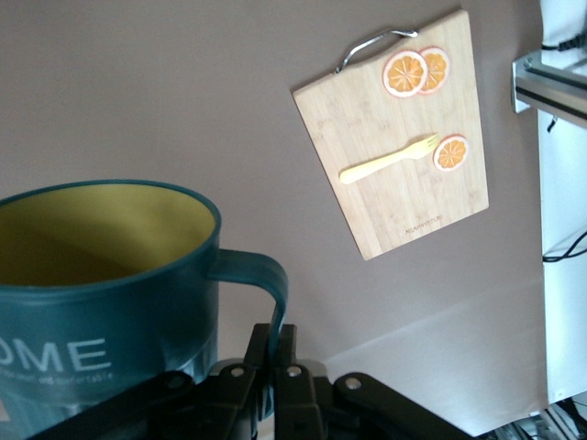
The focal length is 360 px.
Which side of the image would the dark teal cup move toward on its way to the rectangular wooden cutting board seen at (358, 124), the left or the right?
Answer: right
Regarding the picture, is the dark teal cup down or up from the rectangular wooden cutting board seen at (358, 124)?
Answer: down
Is a finger opening of 500 mm wide enough for the rectangular wooden cutting board seen at (358, 124)?
Answer: yes
To end up at the rectangular wooden cutting board seen at (358, 124), does the dark teal cup have to move farther from the camera or closer to it?
Answer: farther
